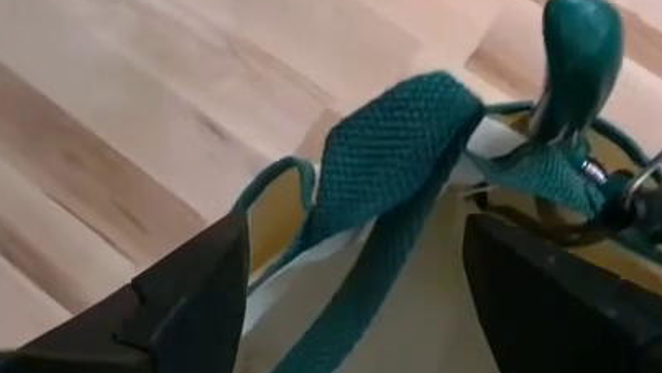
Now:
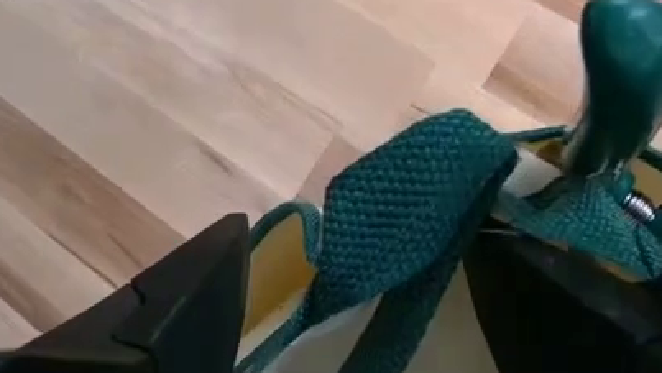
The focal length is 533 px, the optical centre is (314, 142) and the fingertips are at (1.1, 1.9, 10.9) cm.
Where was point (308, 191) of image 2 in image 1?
[302, 153]
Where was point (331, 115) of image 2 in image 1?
[323, 90]
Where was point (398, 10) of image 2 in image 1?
out of view
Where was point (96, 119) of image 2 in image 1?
[99, 87]
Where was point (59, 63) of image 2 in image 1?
[63, 33]
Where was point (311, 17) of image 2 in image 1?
out of view
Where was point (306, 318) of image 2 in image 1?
[303, 241]
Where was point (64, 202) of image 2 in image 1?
[68, 168]
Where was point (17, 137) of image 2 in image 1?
[20, 103]
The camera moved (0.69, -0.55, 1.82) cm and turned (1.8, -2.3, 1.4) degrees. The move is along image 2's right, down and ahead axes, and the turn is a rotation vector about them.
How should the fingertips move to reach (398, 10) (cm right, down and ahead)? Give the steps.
In image 1: out of view, so can't triangulate
Depth ≈ 23.9 cm
Right of the camera = (x - centre x) · depth / focal length = (398 - 314) · 23.9 / 533 = 3.8 cm
Down from the camera = (y - centre y) · depth / focal length = (10 - 142) · 23.9 / 533 = -5.9 cm
Offset = (right, down, depth) - fingertips = (3.8, -5.9, 23.9) - (1.1, 1.9, 10.9) = (2.7, -7.8, 13.0) cm
Between the fingers? no
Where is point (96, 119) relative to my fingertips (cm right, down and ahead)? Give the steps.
In image 1: (99, 87)
Lens distortion: small
Corrected for the turn = (99, 87) rotated by (-1.8, 2.3, -1.4) degrees = (123, 109)
Parallax in x = 123 - 96 = 27 px
Pixels from centre = 123 - 314 = -191 px
Depth = (focal length · move right - pixels from centre · move ahead) / parallax = (533 · 0.69 - (-191) · 1.82) / 27 = (367.77 - (-347.62)) / 27 = 715.39 / 27 = 26.5 cm
Right of the camera = (x - centre x) · depth / focal length = (96 - 314) · 26.5 / 533 = -10.8 cm
Down from the camera = (y - centre y) · depth / focal length = (119 - 142) · 26.5 / 533 = -1.1 cm
Offset = (right, down, depth) - fingertips = (-10.8, -1.1, 26.5) - (1.1, 1.9, 10.9) = (-11.9, -3.0, 15.6) cm
Between the fingers? no
